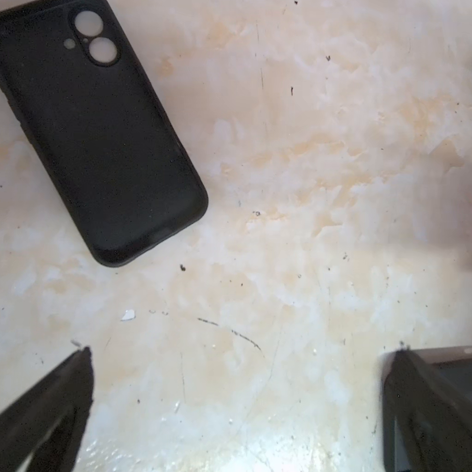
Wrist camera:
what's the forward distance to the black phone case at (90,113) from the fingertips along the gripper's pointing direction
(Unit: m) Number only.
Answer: 0.129
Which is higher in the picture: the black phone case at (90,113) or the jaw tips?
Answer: the black phone case at (90,113)
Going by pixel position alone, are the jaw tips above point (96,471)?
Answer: yes
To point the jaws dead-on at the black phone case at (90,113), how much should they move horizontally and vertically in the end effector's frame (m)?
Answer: 0.090 to the left and 0.043 up
